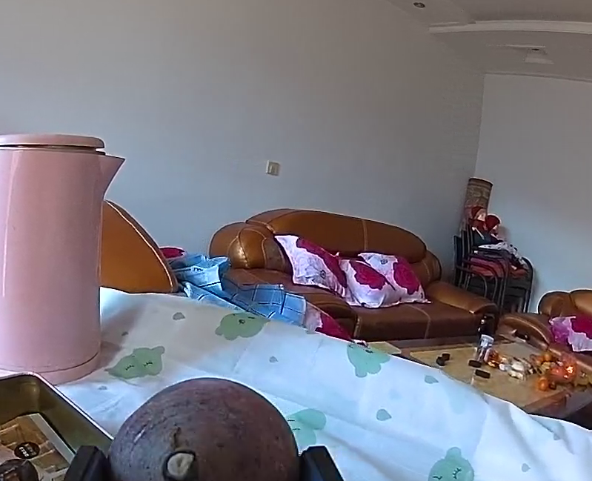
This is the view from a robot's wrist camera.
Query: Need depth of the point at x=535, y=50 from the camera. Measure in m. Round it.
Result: roughly 3.6 meters
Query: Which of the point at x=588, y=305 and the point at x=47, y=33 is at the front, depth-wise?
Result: the point at x=47, y=33
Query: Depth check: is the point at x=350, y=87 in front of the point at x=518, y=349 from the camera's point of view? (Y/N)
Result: N
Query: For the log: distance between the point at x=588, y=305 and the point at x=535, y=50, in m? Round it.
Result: roughly 2.3 meters
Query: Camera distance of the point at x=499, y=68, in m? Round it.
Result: roughly 4.3 meters
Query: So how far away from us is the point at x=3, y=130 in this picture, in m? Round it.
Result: roughly 2.0 meters
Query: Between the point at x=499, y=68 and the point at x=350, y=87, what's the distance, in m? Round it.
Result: roughly 2.1 meters
